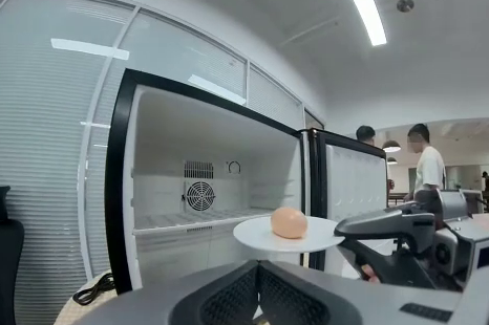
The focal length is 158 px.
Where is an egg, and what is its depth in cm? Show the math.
Pixel: (290, 222)
Endpoints: (271, 223), (306, 223)
Apparent size = 306 - 271 = 35 px
Physical size ~ 4.7 cm
Depth = focal length * physical size / apparent size = 158 * 4.7 / 35 = 21.2 cm
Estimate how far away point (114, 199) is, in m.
0.150
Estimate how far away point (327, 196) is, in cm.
38.1
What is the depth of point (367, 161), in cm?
47.3
